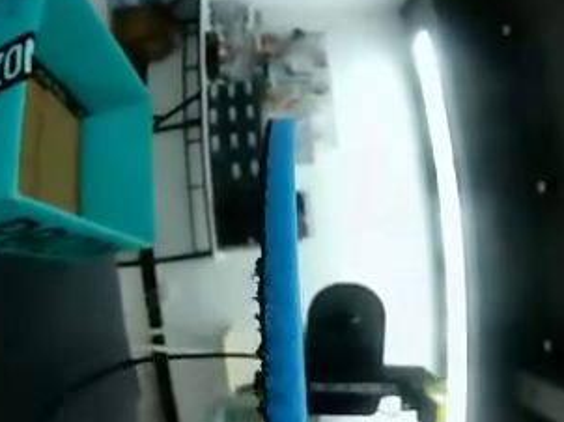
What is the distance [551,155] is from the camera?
99.15 inches

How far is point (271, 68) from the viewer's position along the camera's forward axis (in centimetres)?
328.6

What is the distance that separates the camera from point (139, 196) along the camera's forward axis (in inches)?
26.02

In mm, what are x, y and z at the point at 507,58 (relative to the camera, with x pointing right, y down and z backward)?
(1893, -1478, -2911)

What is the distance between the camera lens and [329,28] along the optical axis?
133.76 inches

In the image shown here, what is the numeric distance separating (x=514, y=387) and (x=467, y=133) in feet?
6.839

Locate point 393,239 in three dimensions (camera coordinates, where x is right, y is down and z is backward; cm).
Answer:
(89.0, 21.4, -309.3)

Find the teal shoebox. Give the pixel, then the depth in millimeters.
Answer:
[32, 116], 513 millimeters

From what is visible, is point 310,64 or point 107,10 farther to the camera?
point 310,64

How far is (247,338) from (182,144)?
1.663m

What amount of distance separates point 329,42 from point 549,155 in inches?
82.00

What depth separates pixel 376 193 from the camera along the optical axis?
3141 mm

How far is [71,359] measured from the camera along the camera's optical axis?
54.7 centimetres

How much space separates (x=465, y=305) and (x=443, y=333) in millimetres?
521

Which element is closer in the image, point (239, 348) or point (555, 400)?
point (555, 400)

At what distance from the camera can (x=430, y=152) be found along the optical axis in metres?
3.249

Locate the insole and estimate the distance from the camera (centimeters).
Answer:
(286,396), 5.7 centimeters

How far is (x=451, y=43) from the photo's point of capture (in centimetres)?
298.6

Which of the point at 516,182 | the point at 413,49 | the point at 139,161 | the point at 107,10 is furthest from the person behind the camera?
the point at 413,49
